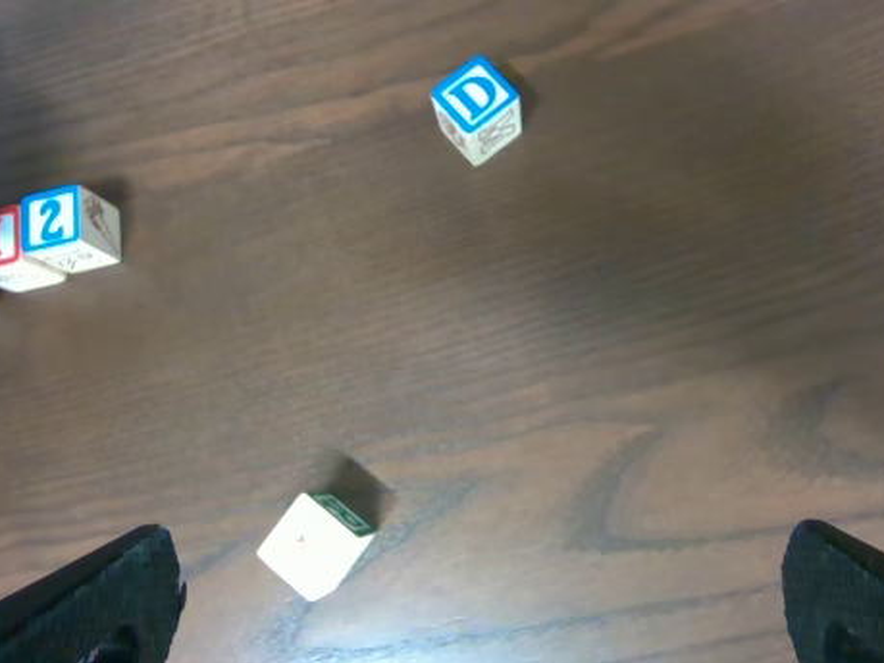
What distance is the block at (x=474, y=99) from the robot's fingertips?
The gap is 231mm.
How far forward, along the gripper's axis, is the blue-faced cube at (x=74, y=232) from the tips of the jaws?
207mm in the pointing direction.
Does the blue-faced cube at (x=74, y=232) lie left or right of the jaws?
left
